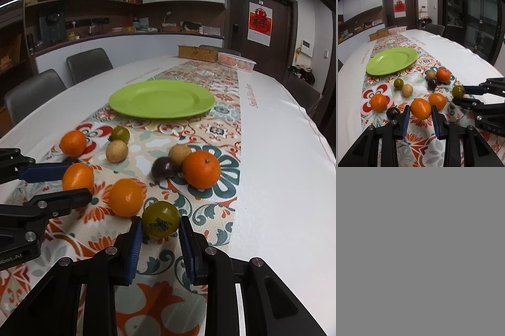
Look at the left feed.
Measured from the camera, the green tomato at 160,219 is 102 mm away.
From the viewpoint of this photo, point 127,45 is 1242 mm away.
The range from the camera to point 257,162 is 202 mm.
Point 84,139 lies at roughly 196 mm from the camera.
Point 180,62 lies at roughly 745 mm from the camera.
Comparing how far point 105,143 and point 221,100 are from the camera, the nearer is point 105,143.
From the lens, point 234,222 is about 142 mm away.
